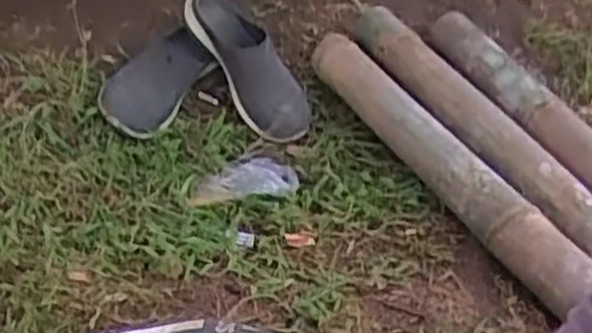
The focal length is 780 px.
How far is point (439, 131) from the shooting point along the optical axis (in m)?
1.067

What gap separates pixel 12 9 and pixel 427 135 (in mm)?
705

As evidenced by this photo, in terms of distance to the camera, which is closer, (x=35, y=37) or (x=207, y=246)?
(x=207, y=246)

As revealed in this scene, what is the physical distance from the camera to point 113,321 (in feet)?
2.600

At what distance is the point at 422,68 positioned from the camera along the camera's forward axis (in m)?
1.133

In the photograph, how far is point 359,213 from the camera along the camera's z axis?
102.6 cm

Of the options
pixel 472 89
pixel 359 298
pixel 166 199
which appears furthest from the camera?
pixel 472 89

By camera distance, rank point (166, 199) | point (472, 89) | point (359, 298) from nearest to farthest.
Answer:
1. point (359, 298)
2. point (166, 199)
3. point (472, 89)

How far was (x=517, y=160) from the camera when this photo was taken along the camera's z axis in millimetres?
1037

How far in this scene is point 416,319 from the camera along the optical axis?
0.865 metres

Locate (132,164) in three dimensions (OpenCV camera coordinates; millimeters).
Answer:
(-220, -2, 1050)

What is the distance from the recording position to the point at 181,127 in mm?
1130

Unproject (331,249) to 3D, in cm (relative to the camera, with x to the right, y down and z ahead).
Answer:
(4.4, 10.2, 96.8)

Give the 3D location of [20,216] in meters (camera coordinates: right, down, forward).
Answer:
(-0.331, 0.059, 0.924)

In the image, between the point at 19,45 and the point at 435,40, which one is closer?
the point at 19,45

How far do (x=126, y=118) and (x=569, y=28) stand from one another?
87.3cm

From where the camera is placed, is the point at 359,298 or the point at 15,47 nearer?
the point at 359,298

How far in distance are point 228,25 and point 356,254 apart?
416mm

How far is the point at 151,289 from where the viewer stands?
2.761ft

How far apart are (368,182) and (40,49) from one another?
52.5cm

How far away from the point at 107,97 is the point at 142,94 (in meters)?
0.061

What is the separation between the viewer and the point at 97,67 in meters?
1.160

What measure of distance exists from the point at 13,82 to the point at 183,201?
0.311 meters
